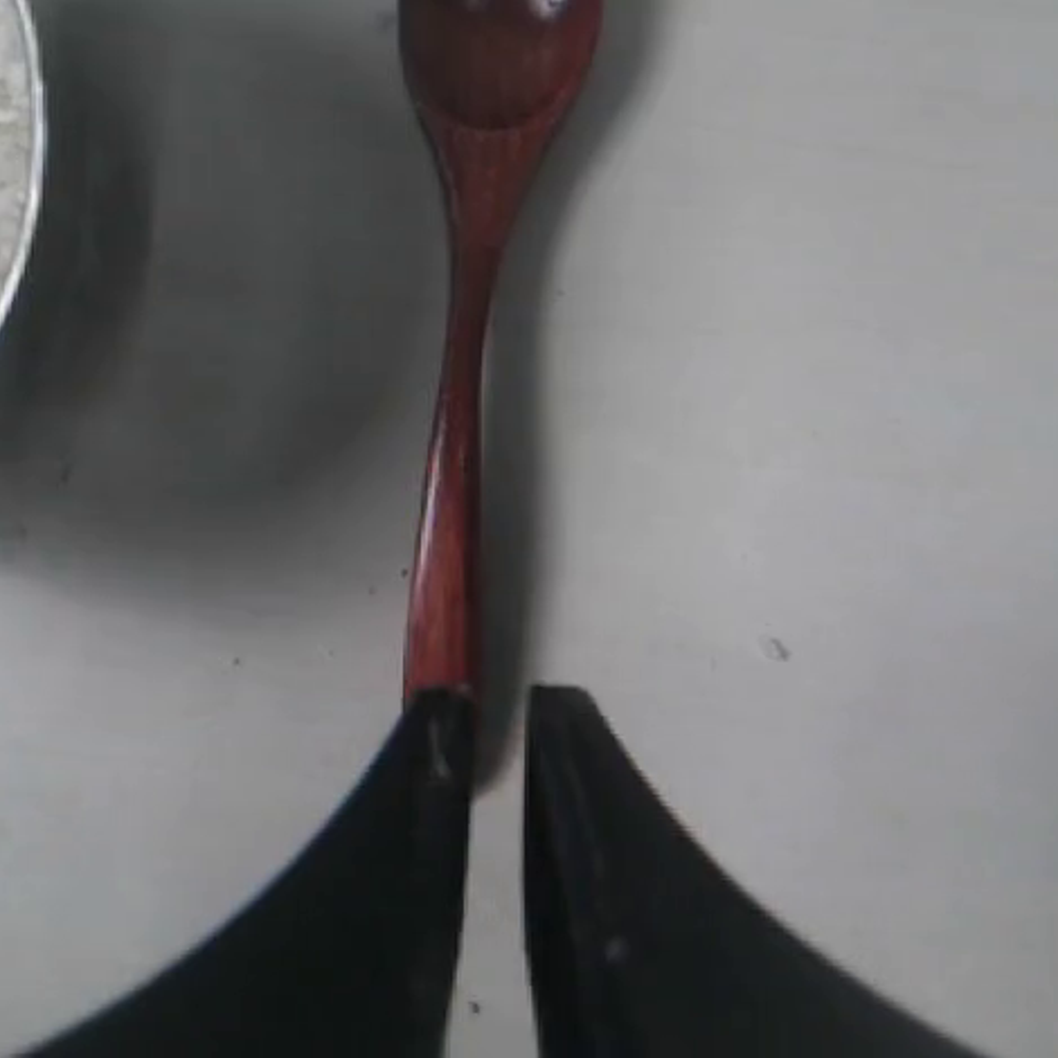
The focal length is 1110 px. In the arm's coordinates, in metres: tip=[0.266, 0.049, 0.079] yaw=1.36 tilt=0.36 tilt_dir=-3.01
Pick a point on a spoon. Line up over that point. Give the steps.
Spoon: at (496, 46)
Going straight down, the gripper lands at: (561, 625)
Offset right in the image ≈ -0.015 m
Offset up in the image ≈ 0.112 m
Image right, in the arm's axes = (cos(yaw), sin(yaw)) = (cos(1.36), sin(1.36)) = (0.209, 0.978)
Image up, in the arm's axes = (-sin(yaw), cos(yaw)) = (-0.978, 0.209)
Move = offset right · image right + offset up · image up = -0.015 · (0.209, 0.978) + 0.112 · (-0.978, 0.209) = (-0.113, 0.009) m
New position = tip + move = (0.266, 0.049) + (-0.113, 0.009) = (0.153, 0.058) m
Length of the move = √((-0.113)² + 0.009²) = 0.113 m
Lined up before the move (within 0.02 m)? 0.113 ≥ 0.02, so no
